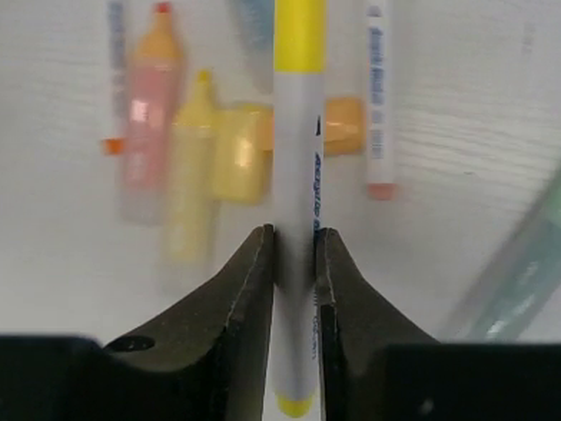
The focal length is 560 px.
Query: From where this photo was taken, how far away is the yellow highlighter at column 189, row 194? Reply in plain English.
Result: Seen from the camera, the yellow highlighter at column 189, row 194 lies at a depth of 25.3 cm.
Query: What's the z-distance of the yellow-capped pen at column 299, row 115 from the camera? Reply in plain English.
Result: From the look of it, the yellow-capped pen at column 299, row 115 is 13.8 cm from the camera.
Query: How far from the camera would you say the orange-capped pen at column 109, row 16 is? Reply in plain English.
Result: In camera coordinates, the orange-capped pen at column 109, row 16 has a depth of 26.8 cm.
